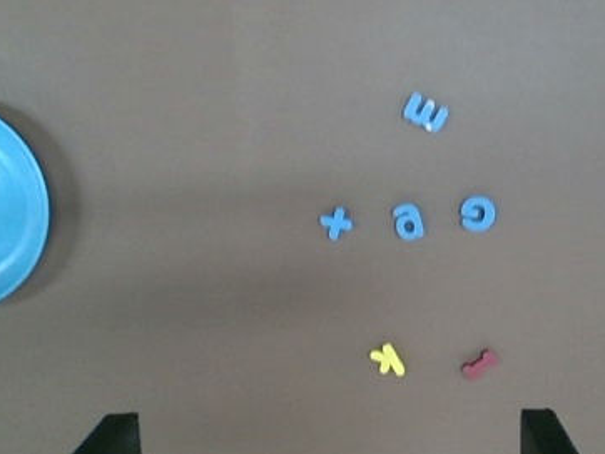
How much distance separates the camera from the spot at 278,284?
1. 0.620 m 2. 0.107 m 3. 0.192 m 4. 0.345 m
Answer: 1. 0.620 m
Work out how far the spot at 7,398 is from the spot at 278,284.
1. 0.291 m 2. 0.074 m 3. 0.147 m
Answer: 1. 0.291 m
From this vantage point, how far off is the spot at 7,398?
1. 1.266 m 2. 0.671 m
Answer: 2. 0.671 m
Depth estimate for the spot at 52,85, please.
1. 0.608 m 2. 0.142 m 3. 0.294 m 4. 0.068 m
Answer: 1. 0.608 m
Depth of the spot at 365,80 from the viewer?
1. 0.260 m 2. 0.387 m 3. 0.576 m 4. 0.856 m
Answer: 3. 0.576 m
Give me the range from the camera to the spot at 151,244.
1. 0.626 m 2. 1.221 m
Answer: 1. 0.626 m
